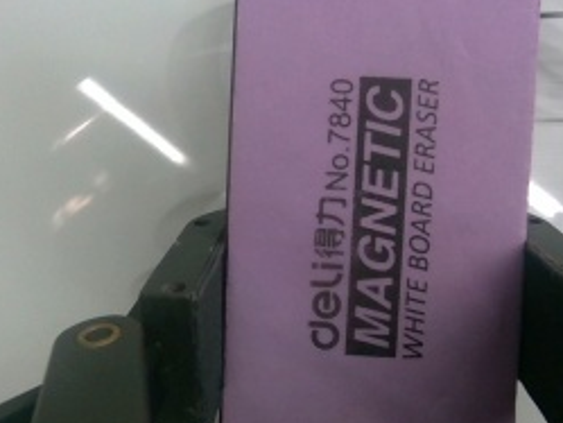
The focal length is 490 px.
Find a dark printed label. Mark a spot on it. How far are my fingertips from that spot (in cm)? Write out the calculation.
Where the fingertips would meet: pixel (356, 245), depth ≈ 11.2 cm
Dark printed label: pixel (374, 220), depth ≈ 8.4 cm
Ahead = object depth - fingertip depth = 8.4 - 11.2 = -2.8 cm
Right of the fingertips ≈ 0.1 cm
Down from the fingertips ≈ -0.6 cm
Distance = √(ahead² + right² + down²) = √((-2.8)² + 0.1² + (-0.6)²) = 2.9 cm
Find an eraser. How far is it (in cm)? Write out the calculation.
Position in the image: (387, 32)
Opposite edges: (230, 210), (526, 223)
Size in the image = √((526 - 230)² + (223 - 210)²) = 296 px
Actual size ≈ 5.1 cm
Depth = focal length · actual size / size in the image = 490 · 5.1 / 296 = 8.4 cm
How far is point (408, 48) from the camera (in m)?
0.082
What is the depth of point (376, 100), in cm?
8.3
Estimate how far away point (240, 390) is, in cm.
8.8
